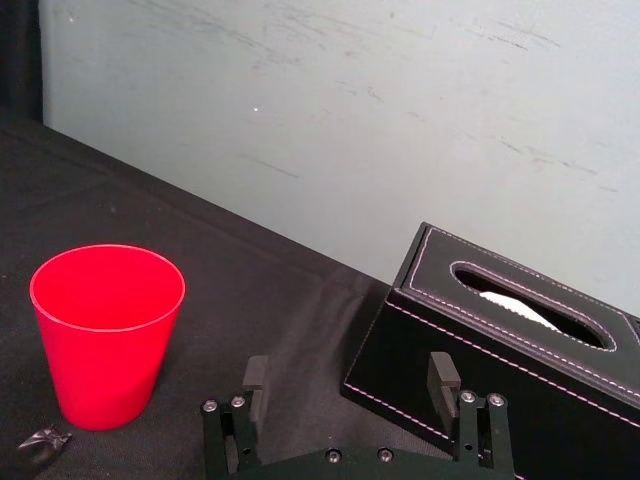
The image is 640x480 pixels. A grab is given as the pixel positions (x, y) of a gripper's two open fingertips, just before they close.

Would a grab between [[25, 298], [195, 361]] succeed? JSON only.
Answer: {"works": true}

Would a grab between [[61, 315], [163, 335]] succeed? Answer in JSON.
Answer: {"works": false, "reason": "too_narrow"}

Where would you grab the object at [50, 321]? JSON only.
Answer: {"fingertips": [[3, 333], [198, 326]]}

